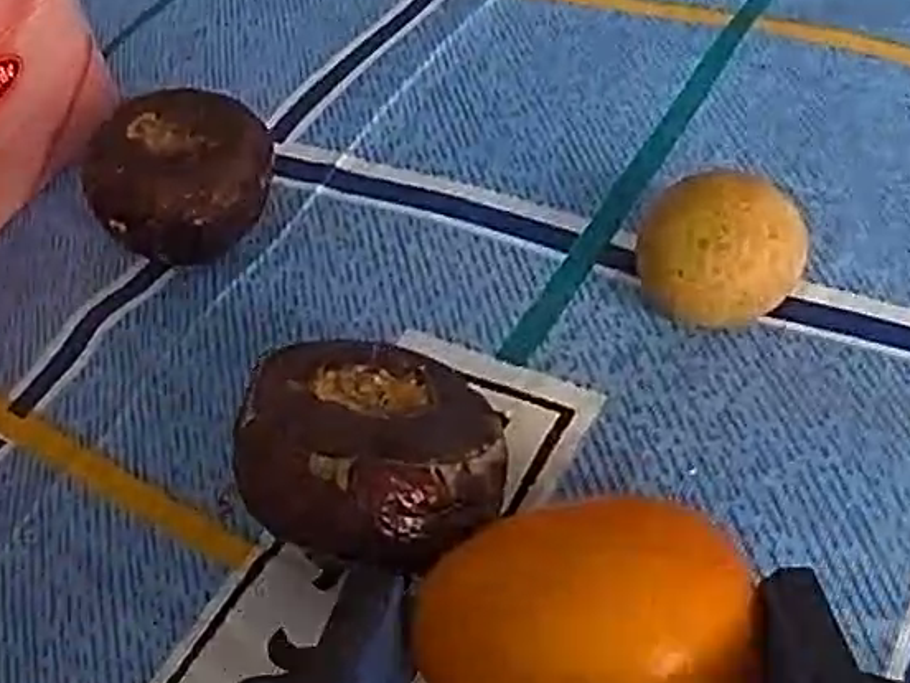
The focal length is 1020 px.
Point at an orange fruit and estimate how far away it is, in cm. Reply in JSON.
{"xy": [584, 637], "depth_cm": 10.3}
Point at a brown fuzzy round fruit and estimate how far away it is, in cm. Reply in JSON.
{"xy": [365, 451], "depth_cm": 12.6}
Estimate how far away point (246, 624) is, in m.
0.137
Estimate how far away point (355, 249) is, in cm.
18.7
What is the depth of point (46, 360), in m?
0.174
